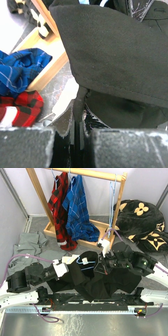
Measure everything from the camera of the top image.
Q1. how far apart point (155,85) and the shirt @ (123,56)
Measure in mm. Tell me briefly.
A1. I'd say 30 millimeters.

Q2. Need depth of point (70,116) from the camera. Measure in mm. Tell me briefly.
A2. It's about 94 millimeters away.

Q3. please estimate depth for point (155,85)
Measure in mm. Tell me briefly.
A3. 91 millimeters or so.

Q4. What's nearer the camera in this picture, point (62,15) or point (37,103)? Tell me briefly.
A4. Closer: point (62,15)

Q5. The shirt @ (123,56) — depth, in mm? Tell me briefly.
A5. That's 84 millimeters.

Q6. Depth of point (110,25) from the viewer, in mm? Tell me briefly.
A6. Looks like 81 millimeters.

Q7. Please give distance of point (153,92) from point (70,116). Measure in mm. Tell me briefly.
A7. About 58 millimeters.

